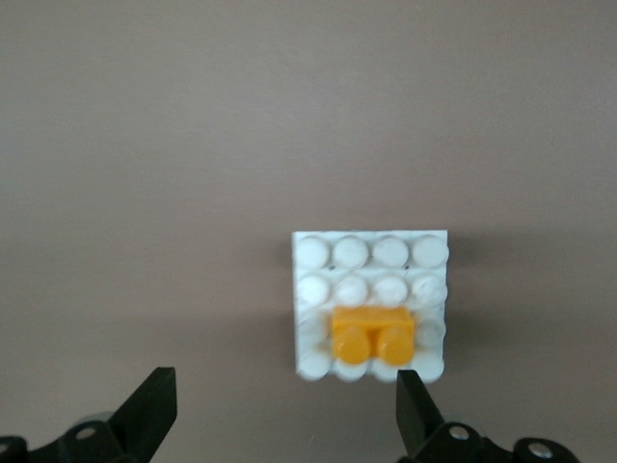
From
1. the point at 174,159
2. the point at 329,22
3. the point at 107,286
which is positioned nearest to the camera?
the point at 329,22

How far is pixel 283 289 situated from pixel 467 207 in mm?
170

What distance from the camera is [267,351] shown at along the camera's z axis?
342 mm

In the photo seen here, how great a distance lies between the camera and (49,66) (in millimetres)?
313

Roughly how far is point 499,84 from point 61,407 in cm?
49.6

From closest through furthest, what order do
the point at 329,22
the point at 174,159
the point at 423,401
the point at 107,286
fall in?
1. the point at 423,401
2. the point at 329,22
3. the point at 174,159
4. the point at 107,286

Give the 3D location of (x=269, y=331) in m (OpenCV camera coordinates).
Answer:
(-0.038, 0.087, 0.338)

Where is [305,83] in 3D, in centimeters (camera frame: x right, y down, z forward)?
(-0.5, -12.2, 30.0)

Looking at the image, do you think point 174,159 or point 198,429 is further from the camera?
point 198,429

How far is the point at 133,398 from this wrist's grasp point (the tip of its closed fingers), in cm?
6.4

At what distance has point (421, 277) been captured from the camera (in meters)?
0.301

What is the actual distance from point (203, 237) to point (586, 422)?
0.375 m

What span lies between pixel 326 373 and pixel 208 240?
161mm

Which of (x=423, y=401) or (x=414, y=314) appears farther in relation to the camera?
(x=414, y=314)

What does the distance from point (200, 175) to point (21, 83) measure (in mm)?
172

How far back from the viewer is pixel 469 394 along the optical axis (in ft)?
1.092

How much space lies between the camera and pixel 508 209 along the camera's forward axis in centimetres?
30.3

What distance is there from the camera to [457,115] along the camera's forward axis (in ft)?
0.966

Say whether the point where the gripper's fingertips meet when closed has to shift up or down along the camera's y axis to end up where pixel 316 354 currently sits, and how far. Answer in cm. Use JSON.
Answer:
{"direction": "down", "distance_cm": 3.8}

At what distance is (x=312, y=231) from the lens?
320mm

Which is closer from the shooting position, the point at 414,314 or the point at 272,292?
the point at 414,314

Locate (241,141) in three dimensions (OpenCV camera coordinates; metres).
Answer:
(-0.058, -0.079, 0.311)

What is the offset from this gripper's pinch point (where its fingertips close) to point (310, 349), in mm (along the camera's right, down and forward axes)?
(10, 35, 154)

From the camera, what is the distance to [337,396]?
344mm

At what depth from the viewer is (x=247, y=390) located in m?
0.350

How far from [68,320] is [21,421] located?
125mm

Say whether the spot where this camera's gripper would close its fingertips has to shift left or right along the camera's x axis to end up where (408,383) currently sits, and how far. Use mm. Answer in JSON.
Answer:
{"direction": "right", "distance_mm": 46}
